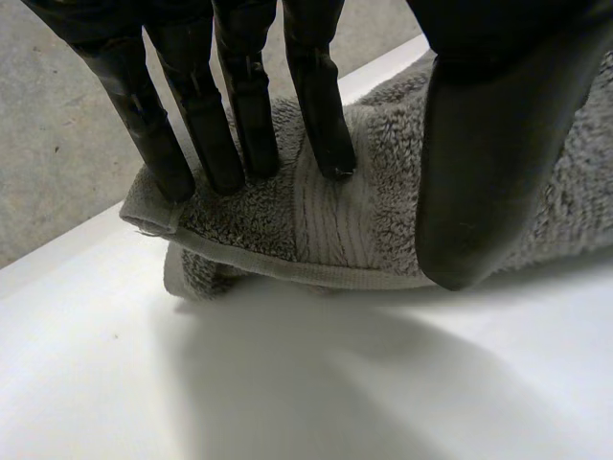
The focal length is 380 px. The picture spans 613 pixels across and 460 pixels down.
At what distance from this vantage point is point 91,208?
53.2cm

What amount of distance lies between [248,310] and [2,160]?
469 millimetres

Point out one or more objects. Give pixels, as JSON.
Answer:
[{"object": "flat ribbed band", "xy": [330, 225]}]

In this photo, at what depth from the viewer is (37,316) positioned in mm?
287

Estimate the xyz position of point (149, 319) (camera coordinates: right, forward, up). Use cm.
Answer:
(-9.2, 21.8, -5.0)

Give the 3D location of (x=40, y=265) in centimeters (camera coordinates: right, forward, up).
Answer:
(-30.0, 41.9, -3.7)

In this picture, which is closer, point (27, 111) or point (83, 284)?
point (83, 284)

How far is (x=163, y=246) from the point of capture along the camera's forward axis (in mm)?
312

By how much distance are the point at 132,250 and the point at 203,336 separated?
18.6cm

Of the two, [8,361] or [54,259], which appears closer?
[8,361]

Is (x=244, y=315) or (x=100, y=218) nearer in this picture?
(x=244, y=315)

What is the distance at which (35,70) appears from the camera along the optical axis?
1.534 ft

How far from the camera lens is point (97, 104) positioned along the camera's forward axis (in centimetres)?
51.1

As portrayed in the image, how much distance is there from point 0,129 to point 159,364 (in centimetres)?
45.9

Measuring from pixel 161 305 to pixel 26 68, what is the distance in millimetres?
429

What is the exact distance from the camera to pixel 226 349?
0.171 metres

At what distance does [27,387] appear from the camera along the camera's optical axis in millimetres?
208

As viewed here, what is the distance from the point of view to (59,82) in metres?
0.483
